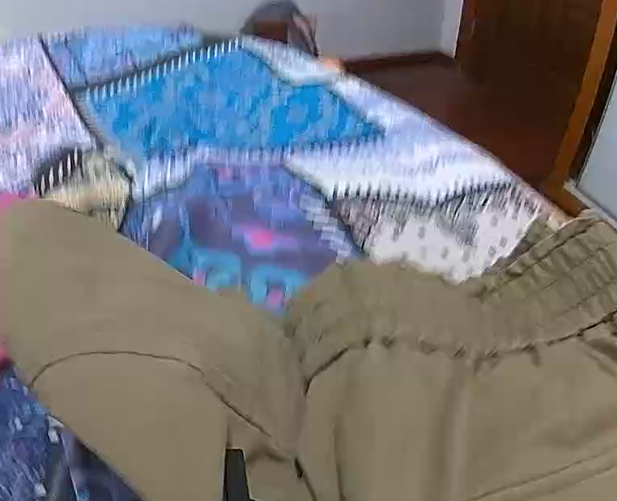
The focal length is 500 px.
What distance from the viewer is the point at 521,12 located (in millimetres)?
1852

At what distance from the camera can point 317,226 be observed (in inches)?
12.38

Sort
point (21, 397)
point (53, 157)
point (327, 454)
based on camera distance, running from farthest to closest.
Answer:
point (53, 157) > point (21, 397) > point (327, 454)

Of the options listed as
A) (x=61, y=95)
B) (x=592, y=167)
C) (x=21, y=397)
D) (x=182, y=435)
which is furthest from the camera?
(x=592, y=167)

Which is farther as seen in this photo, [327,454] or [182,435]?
[327,454]

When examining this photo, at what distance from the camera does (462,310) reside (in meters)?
0.229

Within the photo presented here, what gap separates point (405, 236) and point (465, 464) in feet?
0.661

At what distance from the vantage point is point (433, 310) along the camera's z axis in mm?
219

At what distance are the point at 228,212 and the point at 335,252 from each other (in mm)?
71

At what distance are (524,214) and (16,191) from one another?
1.501 feet

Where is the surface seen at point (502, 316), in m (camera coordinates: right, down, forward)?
(0.097, 0.028, 0.231)

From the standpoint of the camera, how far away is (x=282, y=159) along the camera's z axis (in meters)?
0.395

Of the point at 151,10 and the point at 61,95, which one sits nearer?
the point at 61,95

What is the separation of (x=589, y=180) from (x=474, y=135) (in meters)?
0.535

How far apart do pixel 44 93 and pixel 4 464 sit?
0.472 metres

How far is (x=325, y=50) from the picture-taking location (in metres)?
1.910

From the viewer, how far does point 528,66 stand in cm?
193.8

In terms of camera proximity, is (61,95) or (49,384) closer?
(49,384)

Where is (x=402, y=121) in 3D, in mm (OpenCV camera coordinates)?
(100, -134, 501)

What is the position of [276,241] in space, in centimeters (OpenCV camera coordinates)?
(-1.9, -0.5, 29.6)

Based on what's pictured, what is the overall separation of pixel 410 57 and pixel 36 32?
1.640 m

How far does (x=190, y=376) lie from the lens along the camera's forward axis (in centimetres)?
10.7

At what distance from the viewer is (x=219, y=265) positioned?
0.908ft
